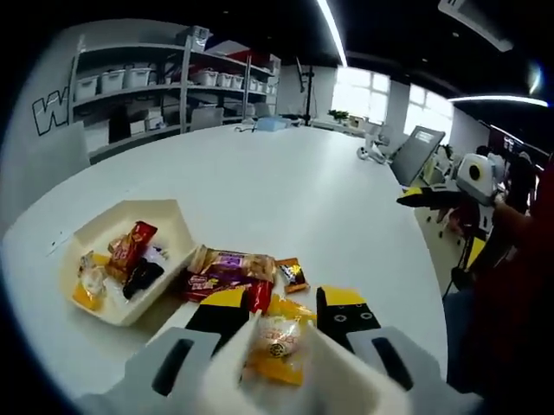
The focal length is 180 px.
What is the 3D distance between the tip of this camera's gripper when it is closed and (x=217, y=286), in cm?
6.5

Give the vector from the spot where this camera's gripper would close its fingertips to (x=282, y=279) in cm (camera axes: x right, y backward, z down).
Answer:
(0.4, -5.6, 2.4)

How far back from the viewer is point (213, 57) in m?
1.845

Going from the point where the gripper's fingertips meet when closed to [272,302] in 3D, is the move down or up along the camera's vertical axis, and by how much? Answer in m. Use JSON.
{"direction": "down", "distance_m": 0.034}

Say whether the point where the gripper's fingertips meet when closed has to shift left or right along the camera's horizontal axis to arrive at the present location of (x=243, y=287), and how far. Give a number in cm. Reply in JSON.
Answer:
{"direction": "left", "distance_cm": 3.2}

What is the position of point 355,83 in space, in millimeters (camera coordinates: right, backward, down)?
(2114, -4020, -3558)

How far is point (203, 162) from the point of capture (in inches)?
18.75

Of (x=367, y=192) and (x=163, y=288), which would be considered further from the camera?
(x=367, y=192)

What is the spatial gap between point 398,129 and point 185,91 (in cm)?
517.2

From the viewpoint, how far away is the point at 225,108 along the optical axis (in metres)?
3.179

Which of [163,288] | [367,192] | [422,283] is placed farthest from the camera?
[367,192]

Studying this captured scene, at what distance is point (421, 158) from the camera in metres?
0.640

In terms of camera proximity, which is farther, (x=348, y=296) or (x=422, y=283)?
(x=422, y=283)

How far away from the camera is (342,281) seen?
183 millimetres

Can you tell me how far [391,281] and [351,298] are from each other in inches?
5.63

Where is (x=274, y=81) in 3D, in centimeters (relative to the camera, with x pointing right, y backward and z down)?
(-15.8, -369.9, -308.4)

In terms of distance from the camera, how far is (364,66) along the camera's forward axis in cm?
358.4

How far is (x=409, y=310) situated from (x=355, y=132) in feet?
9.826

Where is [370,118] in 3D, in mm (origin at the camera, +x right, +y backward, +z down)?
(2552, -4315, -2537)

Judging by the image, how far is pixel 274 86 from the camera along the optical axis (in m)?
3.736

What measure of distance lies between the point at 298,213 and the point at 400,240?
0.178 m

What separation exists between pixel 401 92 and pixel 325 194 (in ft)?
18.511

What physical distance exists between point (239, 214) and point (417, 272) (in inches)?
10.97

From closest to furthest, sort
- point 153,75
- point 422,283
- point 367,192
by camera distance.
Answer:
point 422,283 → point 367,192 → point 153,75

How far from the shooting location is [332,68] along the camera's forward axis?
13.142 ft

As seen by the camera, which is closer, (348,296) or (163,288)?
(348,296)

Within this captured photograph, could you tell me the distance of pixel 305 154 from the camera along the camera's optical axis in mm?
632
